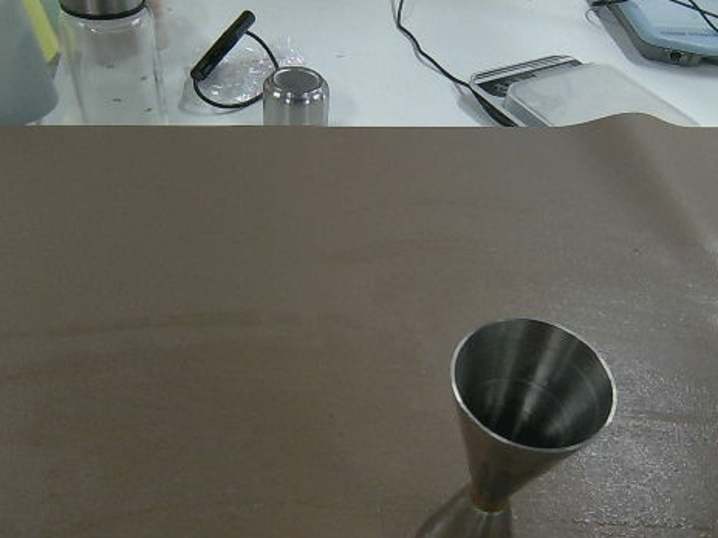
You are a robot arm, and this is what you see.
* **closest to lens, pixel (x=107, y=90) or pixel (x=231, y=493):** pixel (x=231, y=493)
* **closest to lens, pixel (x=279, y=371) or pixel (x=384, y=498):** pixel (x=384, y=498)
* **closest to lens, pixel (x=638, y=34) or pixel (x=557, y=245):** pixel (x=557, y=245)
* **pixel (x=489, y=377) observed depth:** 8.8 in
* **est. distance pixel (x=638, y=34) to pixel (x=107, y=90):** 24.4 in
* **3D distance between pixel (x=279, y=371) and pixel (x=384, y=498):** 3.2 in
